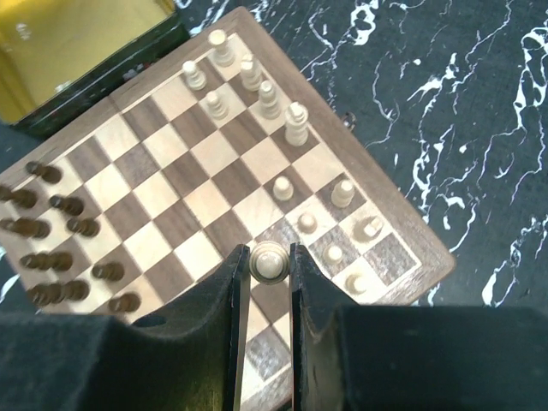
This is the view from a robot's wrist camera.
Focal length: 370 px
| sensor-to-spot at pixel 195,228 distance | 29.9cm |
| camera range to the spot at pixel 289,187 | 28.8cm |
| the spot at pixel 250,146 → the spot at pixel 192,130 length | 5.1cm |
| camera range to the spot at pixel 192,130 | 31.4cm |
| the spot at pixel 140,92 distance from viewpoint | 32.3cm |
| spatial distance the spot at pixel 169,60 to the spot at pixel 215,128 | 7.6cm |
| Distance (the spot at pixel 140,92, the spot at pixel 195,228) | 12.8cm |
